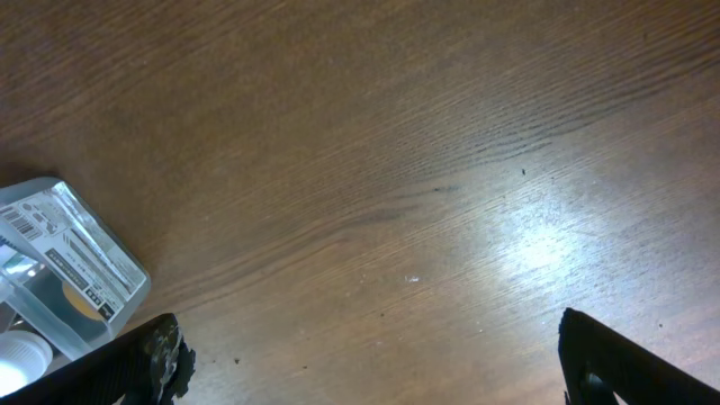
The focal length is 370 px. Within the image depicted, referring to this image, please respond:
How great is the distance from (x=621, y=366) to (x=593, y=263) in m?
0.290

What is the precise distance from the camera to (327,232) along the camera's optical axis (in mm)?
292

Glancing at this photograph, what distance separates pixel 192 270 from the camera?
298mm

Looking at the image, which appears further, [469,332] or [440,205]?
[469,332]

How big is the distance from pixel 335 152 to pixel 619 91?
213 millimetres

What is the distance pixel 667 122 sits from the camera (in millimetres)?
275

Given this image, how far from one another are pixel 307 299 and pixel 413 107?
180 mm

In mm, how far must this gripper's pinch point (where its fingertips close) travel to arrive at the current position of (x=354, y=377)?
285

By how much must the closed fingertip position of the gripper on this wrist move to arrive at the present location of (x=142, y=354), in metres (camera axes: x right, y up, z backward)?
(-0.045, 0.002, 0.018)

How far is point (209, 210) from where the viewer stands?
0.280 meters

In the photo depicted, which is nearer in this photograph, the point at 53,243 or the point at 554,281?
the point at 53,243

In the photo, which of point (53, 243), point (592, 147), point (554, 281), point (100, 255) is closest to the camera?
point (53, 243)

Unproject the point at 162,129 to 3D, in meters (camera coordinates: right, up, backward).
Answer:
(-0.138, 0.050, -0.257)

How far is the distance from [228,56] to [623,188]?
31.8 cm

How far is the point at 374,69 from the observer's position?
0.251 metres

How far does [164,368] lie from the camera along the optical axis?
8.5 cm

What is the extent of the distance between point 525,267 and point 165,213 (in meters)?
0.299

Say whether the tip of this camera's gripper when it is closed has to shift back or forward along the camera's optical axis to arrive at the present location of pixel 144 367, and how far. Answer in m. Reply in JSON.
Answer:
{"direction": "back", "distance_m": 0.018}

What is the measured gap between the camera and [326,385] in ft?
1.143

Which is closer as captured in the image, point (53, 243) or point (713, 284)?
point (53, 243)

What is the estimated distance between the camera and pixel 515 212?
0.968 feet

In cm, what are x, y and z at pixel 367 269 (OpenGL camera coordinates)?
(0.9, -5.7, -30.6)

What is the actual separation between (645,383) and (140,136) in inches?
11.53

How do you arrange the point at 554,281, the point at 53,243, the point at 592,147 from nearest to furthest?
the point at 53,243 → the point at 592,147 → the point at 554,281

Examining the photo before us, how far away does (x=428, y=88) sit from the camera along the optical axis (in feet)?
0.844

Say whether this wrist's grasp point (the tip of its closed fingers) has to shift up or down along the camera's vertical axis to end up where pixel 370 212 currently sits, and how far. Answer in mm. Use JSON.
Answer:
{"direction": "up", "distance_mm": 26}

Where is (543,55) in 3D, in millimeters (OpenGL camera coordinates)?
(131, 102, -254)
